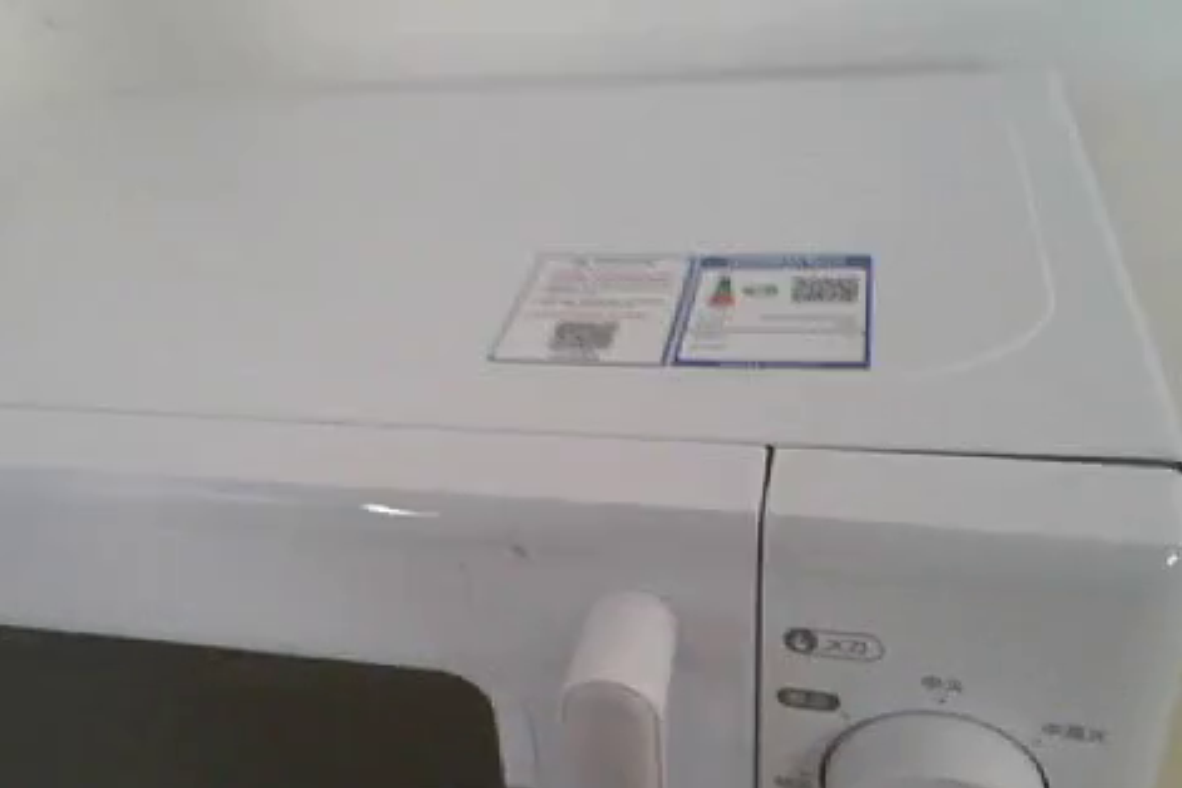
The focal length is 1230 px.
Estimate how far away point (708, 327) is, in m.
0.32
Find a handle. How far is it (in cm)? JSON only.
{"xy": [611, 756], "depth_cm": 25.5}
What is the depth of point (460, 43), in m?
0.54
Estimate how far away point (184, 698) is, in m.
0.35
